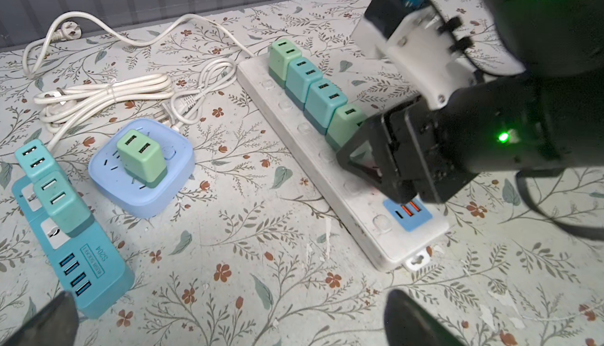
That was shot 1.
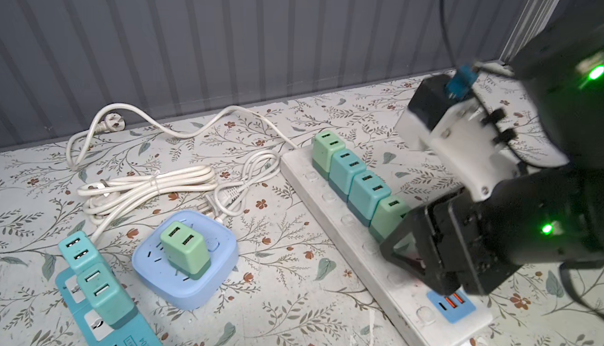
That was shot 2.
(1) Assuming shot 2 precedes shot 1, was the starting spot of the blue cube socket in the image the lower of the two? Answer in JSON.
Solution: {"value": "yes"}
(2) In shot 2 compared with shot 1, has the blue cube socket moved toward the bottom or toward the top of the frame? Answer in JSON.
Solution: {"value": "toward the bottom"}
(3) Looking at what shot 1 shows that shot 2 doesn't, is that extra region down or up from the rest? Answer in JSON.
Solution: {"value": "down"}
